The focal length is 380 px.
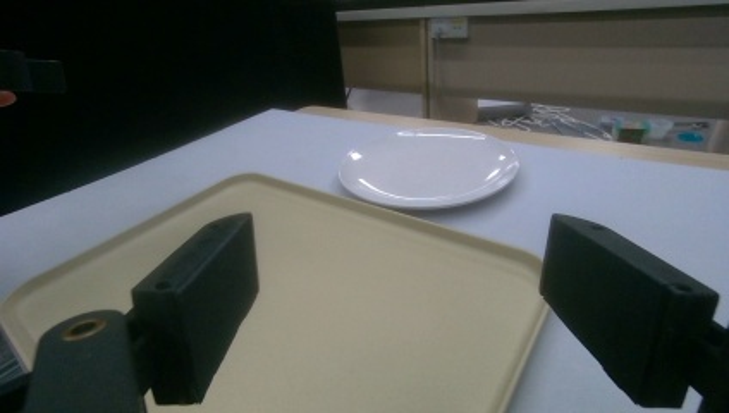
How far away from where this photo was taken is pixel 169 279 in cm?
6.6

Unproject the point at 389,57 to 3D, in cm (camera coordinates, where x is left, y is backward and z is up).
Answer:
(-12.0, -175.0, 69.7)

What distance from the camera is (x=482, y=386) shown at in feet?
0.689

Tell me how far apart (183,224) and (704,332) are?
1.345 feet

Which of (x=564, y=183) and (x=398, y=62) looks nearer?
(x=564, y=183)

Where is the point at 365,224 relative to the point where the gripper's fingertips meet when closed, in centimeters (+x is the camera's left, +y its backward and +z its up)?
(0.7, -24.3, -1.1)

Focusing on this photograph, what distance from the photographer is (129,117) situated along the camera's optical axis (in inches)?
24.64

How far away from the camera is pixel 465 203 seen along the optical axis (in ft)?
1.175

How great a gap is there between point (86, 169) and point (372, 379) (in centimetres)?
59.8

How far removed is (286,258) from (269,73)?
25.44 inches

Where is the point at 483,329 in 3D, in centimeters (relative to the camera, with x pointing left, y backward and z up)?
(-7.8, -24.2, -8.0)

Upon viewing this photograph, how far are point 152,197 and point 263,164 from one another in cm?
14.0

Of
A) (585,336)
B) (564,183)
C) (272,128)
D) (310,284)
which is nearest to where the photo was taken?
(585,336)

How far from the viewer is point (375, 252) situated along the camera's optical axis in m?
0.319

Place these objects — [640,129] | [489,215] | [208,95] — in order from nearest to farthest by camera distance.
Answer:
[489,215]
[208,95]
[640,129]

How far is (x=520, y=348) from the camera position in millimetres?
225

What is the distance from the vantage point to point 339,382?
0.221 metres

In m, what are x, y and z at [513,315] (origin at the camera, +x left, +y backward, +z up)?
(-0.100, -0.249, -0.073)

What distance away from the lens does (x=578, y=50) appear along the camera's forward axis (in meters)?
1.325

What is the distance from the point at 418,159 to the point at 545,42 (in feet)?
3.993

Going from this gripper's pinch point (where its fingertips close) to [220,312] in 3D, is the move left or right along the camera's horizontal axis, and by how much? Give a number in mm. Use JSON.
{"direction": "left", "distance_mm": 38}

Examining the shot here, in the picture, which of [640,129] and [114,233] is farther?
[640,129]

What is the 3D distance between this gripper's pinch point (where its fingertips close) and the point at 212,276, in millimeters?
56

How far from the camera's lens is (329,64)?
3.300 ft

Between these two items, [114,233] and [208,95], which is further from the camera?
[208,95]

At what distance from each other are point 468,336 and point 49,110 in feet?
2.122

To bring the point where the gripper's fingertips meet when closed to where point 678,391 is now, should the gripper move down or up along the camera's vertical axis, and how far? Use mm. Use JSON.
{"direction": "down", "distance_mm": 28}
